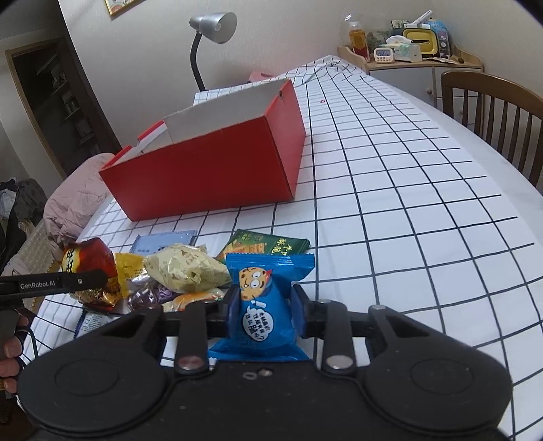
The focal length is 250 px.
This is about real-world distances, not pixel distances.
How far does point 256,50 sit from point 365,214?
108.9cm

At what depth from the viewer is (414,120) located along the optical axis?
0.37m

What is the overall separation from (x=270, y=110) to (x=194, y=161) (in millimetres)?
102

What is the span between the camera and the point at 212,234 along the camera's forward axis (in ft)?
0.97

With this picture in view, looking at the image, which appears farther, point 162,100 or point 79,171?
point 162,100

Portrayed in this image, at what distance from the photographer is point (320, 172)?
326mm

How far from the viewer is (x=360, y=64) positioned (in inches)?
28.78

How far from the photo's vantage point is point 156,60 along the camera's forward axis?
0.94 meters

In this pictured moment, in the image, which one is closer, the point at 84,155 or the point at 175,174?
the point at 175,174

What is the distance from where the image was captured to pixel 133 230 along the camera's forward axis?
0.37 meters

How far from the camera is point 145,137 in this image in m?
0.41

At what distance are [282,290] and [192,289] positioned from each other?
92mm

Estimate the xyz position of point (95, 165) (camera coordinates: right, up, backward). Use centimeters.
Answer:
(-83.8, 32.1, -100.5)

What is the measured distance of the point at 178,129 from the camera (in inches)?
18.67

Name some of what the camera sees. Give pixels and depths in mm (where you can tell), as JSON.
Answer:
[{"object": "cream packet", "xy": [187, 268], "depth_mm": 200}, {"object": "cluttered cabinet", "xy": [407, 44], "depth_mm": 654}, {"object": "white checked cloth", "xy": [390, 204], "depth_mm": 244}, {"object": "light blue sachet", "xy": [162, 241]}, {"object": "desk lamp", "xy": [210, 37], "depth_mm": 697}, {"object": "wooden chair", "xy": [492, 112]}]

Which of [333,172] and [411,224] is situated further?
[333,172]

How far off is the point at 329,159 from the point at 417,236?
18.3cm

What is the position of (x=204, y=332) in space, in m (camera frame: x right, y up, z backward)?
(-0.019, -0.031, -0.073)
